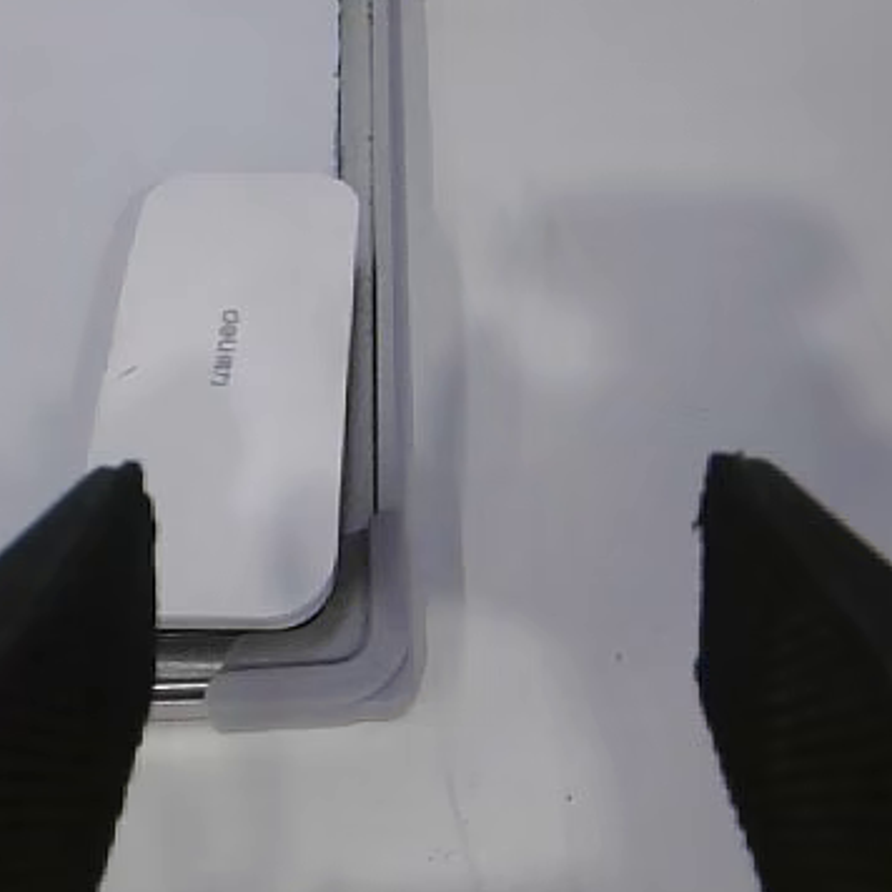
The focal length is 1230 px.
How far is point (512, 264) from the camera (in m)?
0.390
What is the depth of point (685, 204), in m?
0.405
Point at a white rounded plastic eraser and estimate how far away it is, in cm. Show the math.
Position in the image: (231, 339)
Opposite edges: (102, 392), (345, 407)
Apparent size = √((345 - 102)² + (407 - 392)²) = 243 px
Physical size ≈ 6.2 cm
Distance from the camera = focal length × physical size / apparent size = 1230 × 6.2 / 243 = 31.4 cm
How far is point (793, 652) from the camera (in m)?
0.097
